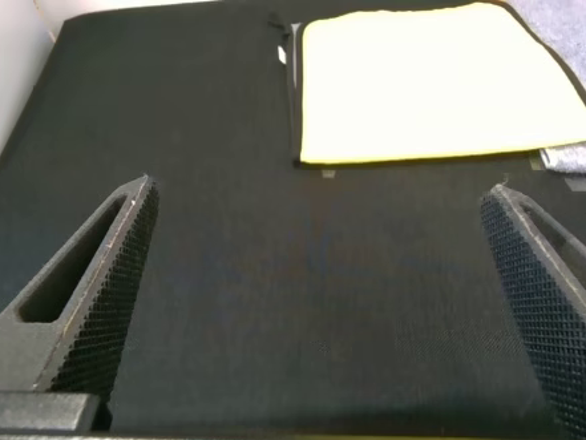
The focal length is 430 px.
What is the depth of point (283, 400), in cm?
29.6
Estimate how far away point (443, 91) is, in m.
0.482
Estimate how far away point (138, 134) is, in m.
0.486
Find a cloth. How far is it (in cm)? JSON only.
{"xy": [408, 97], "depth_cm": 47.6}
